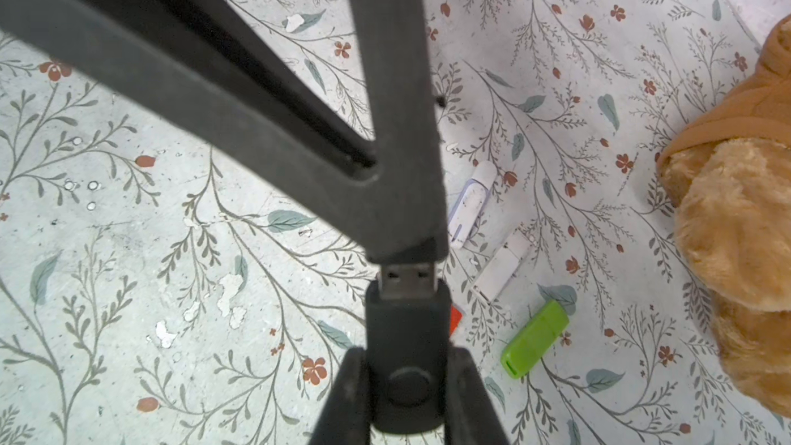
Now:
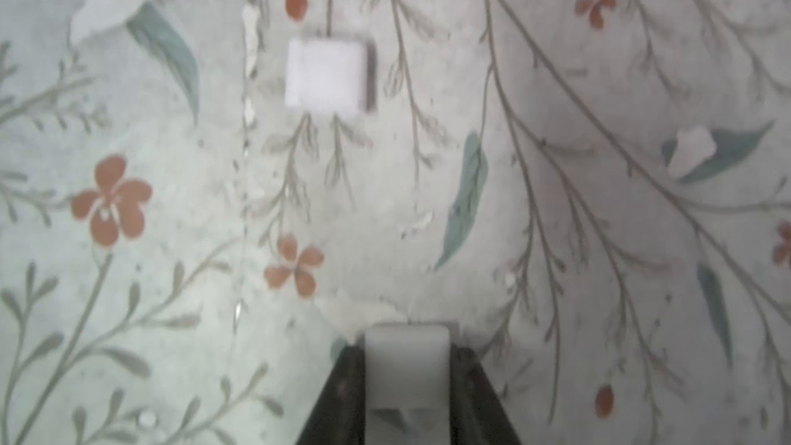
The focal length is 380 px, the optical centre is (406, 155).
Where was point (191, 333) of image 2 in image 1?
[93, 106]
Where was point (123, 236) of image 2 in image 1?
[62, 75]
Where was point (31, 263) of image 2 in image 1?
[23, 89]
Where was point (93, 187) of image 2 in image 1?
[48, 60]
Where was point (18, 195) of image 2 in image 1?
[16, 66]
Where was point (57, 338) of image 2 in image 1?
[35, 114]
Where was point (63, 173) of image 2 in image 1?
[35, 56]
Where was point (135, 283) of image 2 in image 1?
[68, 91]
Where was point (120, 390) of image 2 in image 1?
[64, 130]
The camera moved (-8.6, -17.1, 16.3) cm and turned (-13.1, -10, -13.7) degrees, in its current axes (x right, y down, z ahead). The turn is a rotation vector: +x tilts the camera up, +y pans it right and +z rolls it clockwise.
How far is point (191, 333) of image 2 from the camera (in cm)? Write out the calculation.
Match in image 1: (93, 106)
Lens distortion: small, but non-square pixels can throw off triangulation
Depth ≈ 9.4 cm
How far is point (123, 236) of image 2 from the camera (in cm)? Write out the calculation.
Match in image 1: (62, 75)
Lens distortion: small
Without the rotation = (62, 75) rotated by (13.1, 10, 13.7) degrees = (178, -76)
Disparity in y = -76 - 236 = -312 px
Pixels from centre = -76 - 155 = -231 px
Depth = (focal length × move down - pixels from centre × move ahead) / disparity = (380 × (-17.1) - (-231) × 16.3) / (-312) = (-6498 - (-3765.3)) / (-312) = -2732.7 / (-312) = 8.8 cm
